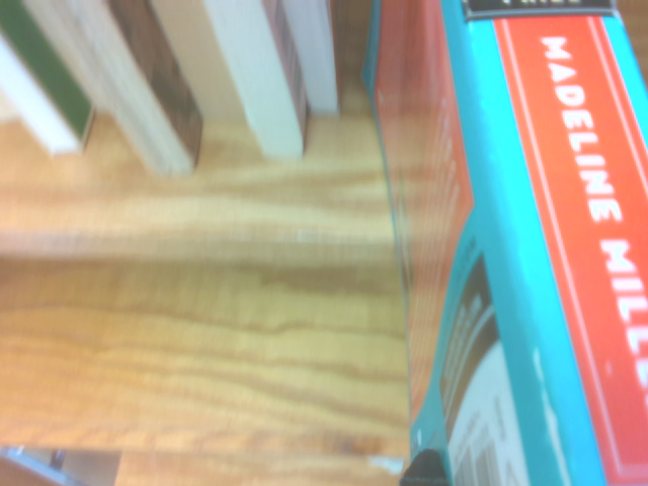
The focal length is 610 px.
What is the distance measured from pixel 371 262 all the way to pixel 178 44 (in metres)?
0.11

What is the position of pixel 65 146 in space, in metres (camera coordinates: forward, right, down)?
(0.256, -0.107, -0.038)

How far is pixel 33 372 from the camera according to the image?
566 mm

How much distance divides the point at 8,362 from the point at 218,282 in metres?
0.20

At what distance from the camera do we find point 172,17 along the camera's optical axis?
21.8 cm

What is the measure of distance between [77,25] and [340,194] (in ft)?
0.36

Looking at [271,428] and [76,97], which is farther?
[271,428]

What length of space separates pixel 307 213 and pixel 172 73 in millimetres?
73

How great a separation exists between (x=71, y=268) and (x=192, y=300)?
0.426ft

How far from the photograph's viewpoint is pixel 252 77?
0.717ft

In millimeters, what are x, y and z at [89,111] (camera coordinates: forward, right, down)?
(262, -100, -53)

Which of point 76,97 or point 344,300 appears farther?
point 344,300

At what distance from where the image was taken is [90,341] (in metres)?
0.58

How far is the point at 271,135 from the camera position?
0.24 meters

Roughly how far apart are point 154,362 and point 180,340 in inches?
1.19

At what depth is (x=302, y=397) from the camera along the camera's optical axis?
21.61 inches

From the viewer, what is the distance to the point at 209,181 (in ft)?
0.81

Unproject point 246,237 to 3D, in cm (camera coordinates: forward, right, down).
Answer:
(23.5, -3.0, 0.0)

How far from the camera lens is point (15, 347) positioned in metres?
0.58

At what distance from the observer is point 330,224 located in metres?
0.23

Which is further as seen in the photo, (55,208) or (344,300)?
(344,300)
